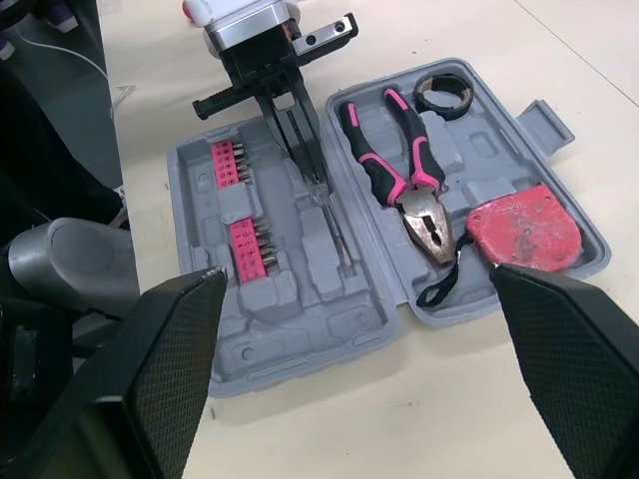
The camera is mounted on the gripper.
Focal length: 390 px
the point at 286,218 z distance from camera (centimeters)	27.0
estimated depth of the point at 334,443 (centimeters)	20.6
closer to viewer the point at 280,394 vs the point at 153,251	point at 280,394
